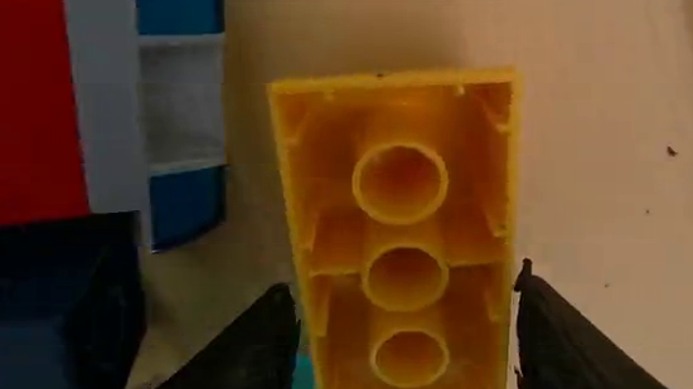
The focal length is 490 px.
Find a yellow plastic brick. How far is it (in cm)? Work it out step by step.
Location: (406, 244)
Edge pixels: (292, 247), (512, 247)
Size in the image = 512 - 292 = 220 px
Actual size ≈ 3.4 cm
Depth = focal length · actual size / size in the image = 490 · 3.4 / 220 = 7.6 cm
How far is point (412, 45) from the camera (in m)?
0.09
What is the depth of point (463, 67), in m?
0.09
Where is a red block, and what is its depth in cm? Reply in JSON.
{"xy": [35, 103], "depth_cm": 6.5}
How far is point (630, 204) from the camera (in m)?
0.10
